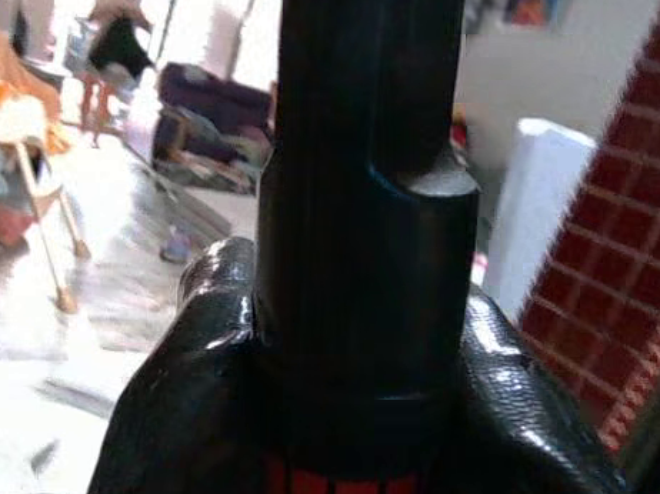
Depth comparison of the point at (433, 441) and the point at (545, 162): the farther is the point at (545, 162).
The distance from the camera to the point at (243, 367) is 6.2 cm.
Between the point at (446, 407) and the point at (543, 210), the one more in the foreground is the point at (446, 407).
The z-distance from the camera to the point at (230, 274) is 7.7 cm.
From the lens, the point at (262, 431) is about 6.2 cm away.
